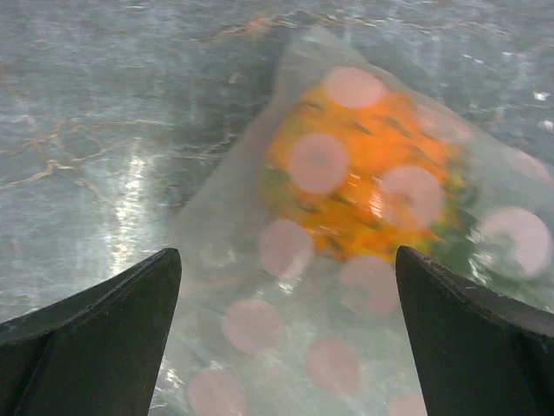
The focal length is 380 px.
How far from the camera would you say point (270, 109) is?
0.810 ft

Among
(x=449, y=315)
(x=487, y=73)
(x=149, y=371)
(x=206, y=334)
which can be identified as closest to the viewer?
(x=449, y=315)

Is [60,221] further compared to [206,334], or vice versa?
[206,334]

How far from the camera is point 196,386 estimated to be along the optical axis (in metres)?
0.255

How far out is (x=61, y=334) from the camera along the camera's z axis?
0.074 metres

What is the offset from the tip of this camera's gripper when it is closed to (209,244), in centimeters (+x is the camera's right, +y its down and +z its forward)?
(-4.9, 0.5, 10.0)

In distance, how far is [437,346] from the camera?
105 millimetres

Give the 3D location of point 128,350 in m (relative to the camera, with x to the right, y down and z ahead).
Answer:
(-0.040, 0.039, 0.102)

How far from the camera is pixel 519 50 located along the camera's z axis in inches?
11.03

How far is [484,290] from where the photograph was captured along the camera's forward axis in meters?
0.096

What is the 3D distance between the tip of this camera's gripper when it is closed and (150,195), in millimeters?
126

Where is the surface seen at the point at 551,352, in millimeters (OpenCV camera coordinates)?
(45, 23, 59)

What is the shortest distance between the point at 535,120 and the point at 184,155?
0.901 feet

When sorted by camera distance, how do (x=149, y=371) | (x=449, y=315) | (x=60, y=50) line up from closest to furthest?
(x=449, y=315)
(x=149, y=371)
(x=60, y=50)

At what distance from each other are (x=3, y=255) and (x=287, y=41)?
0.717ft

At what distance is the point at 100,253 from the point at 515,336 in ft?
0.755

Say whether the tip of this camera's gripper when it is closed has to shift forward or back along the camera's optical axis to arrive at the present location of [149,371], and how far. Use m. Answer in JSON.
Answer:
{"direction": "back", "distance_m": 0.032}

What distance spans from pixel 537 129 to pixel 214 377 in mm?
314

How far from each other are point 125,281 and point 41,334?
0.038 meters

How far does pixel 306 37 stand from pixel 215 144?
9.3 cm

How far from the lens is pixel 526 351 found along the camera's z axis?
0.065m

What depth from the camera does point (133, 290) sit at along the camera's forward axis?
10.6 centimetres

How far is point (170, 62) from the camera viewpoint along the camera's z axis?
0.758 feet

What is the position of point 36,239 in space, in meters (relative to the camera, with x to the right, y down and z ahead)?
(-0.145, 0.019, 0.229)

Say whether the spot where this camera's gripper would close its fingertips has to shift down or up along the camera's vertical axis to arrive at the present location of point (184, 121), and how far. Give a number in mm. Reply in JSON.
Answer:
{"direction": "up", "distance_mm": 73}

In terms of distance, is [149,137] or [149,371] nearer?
[149,371]

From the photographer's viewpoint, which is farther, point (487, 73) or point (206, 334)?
point (487, 73)
